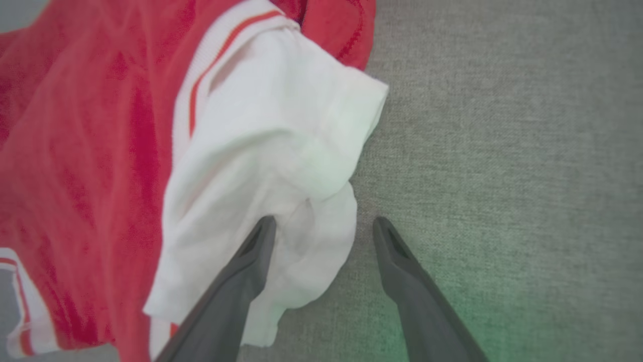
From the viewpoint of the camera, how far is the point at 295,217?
97 mm

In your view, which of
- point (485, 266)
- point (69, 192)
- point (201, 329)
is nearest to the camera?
point (201, 329)

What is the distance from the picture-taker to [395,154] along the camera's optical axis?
0.348 feet

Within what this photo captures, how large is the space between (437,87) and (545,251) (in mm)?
76

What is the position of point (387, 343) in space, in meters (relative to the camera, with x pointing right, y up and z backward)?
(0.025, -0.061, -0.092)

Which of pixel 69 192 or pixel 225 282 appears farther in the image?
pixel 69 192

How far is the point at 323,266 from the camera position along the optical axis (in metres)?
0.096

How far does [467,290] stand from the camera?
0.090m

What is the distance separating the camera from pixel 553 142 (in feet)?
0.311

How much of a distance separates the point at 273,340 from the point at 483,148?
0.374 ft

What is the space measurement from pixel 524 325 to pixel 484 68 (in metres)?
0.102

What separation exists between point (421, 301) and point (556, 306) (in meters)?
0.058

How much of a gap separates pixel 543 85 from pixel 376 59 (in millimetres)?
71

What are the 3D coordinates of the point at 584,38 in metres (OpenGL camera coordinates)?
(0.117, 0.062, -0.103)

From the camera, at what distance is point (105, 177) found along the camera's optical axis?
0.408 ft

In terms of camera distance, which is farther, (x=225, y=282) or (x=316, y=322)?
(x=316, y=322)

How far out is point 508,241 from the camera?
9.0cm

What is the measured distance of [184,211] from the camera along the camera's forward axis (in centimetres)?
8.5

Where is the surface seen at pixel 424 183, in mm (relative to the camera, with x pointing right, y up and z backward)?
(42, -2, -101)

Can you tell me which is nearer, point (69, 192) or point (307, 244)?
point (307, 244)

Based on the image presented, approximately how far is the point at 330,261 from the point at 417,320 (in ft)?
0.125

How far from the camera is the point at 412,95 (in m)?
0.111

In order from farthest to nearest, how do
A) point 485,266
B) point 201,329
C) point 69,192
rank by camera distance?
1. point 69,192
2. point 485,266
3. point 201,329
